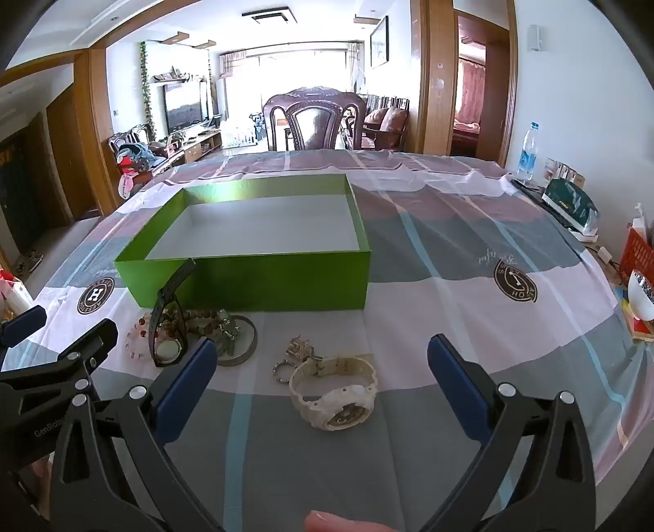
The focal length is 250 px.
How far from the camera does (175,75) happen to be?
2.82m

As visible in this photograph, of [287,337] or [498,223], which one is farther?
[498,223]

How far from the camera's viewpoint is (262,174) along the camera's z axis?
60.1 cm

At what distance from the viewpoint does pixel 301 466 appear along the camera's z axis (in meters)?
0.14

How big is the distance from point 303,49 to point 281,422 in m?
6.31

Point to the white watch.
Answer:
[333,391]

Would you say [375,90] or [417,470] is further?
[375,90]

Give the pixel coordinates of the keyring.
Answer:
(282, 375)

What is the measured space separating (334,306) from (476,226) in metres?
0.31

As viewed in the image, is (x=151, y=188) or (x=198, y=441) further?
(x=151, y=188)

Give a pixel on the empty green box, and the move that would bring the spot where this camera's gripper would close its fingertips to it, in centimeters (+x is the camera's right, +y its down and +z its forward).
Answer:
(254, 278), offset (-6.5, -2.5, 9.6)

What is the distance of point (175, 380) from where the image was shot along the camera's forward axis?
69mm

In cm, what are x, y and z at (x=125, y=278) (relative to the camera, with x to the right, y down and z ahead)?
(-22.7, 1.4, 22.1)

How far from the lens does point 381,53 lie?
2.84 metres

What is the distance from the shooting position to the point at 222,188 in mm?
372

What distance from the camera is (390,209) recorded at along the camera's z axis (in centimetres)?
42.3

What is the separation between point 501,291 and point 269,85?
611.8cm

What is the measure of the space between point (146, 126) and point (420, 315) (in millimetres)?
4282

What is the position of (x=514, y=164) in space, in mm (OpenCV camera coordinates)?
(878, -468, 841)

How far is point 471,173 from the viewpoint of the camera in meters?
0.62
